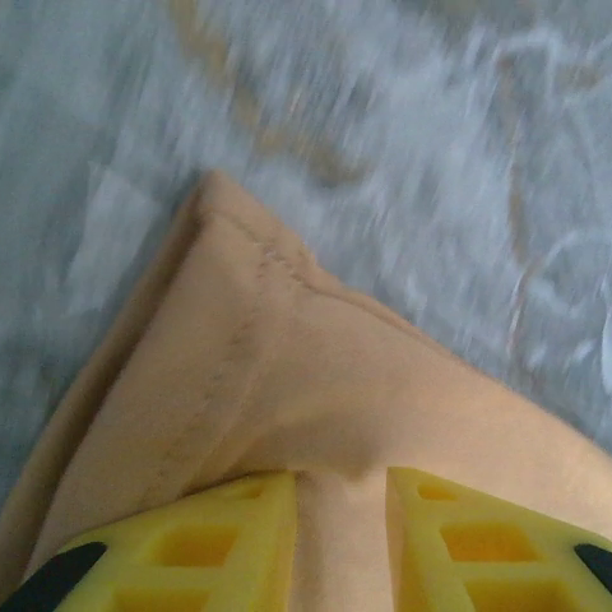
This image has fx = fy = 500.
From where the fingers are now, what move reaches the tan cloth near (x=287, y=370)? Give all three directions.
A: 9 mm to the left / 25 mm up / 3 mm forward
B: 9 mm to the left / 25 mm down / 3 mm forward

A: 9 mm to the left / 25 mm up / 3 mm forward

